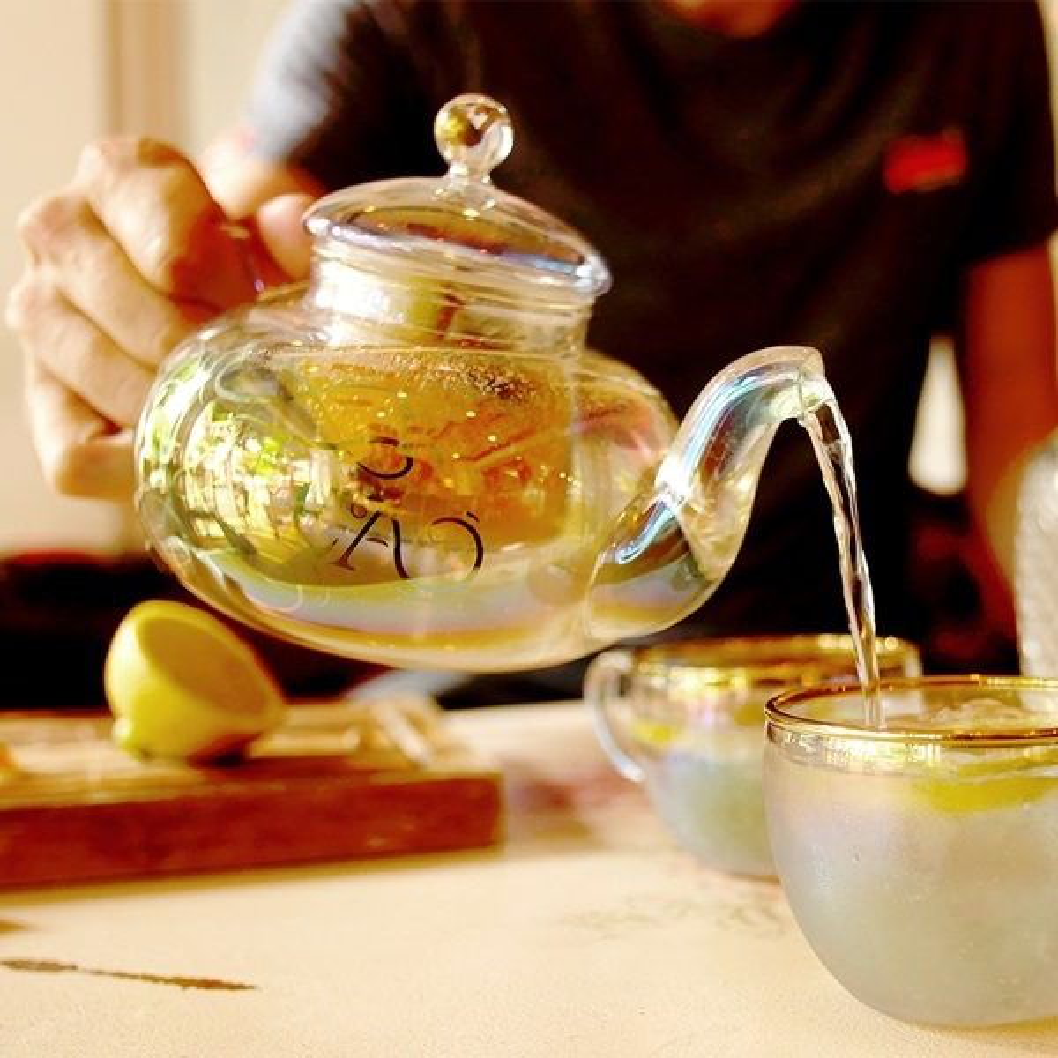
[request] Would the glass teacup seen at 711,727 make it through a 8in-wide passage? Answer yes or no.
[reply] Yes
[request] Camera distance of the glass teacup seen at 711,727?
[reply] 23.8in
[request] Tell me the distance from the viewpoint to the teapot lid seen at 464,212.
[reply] 21.7in
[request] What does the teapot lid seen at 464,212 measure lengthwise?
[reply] 2.9in
